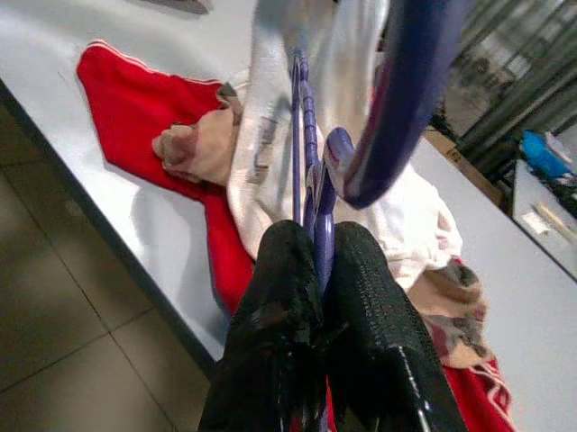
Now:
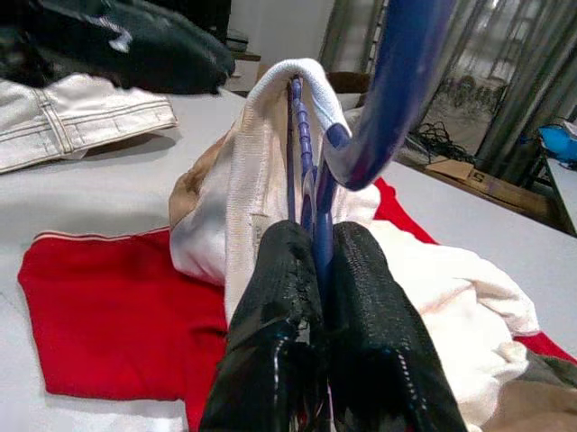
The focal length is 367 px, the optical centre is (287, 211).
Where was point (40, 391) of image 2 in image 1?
[99, 158]
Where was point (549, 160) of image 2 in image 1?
[519, 161]
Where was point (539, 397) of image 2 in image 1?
[445, 284]
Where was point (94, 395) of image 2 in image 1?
[139, 174]
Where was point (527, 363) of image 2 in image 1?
[447, 264]
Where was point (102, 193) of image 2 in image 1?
[143, 29]
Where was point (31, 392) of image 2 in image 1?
[92, 155]
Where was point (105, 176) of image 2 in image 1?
[145, 16]
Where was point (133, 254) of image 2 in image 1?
[171, 90]
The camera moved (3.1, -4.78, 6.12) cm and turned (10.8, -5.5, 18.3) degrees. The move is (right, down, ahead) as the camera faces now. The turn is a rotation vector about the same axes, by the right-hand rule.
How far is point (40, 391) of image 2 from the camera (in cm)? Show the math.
In image 1: (99, 158)
Lens distortion: small
Corrected for the turn = (99, 158) rotated by (-10.8, 5.5, -18.3) degrees = (144, 281)
Shift in y = 281 − 391 = -110 px
Pixels from centre = 281 − 211 = 70 px
Depth = (focal length × move down − pixels from centre × move ahead) ÷ shift = (367 × (-4.78) − 70 × 6.12) ÷ (-110) = (-1754.26 − 428.4) ÷ (-110) = -2182.66 ÷ (-110) = 19.8 cm
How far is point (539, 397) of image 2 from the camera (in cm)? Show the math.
In image 1: (445, 284)
Lens distortion: small
Corrected for the turn = (445, 284) rotated by (-10.8, 5.5, -18.3) degrees = (525, 298)
Shift in y = 298 − 397 = -99 px
Pixels from centre = 298 − 211 = 87 px
Depth = (focal length × move down − pixels from centre × move ahead) ÷ shift = (367 × (-4.78) − 87 × 6.12) ÷ (-99) = (-1754.26 − 532.44) ÷ (-99) = -2286.7 ÷ (-99) = 23.1 cm
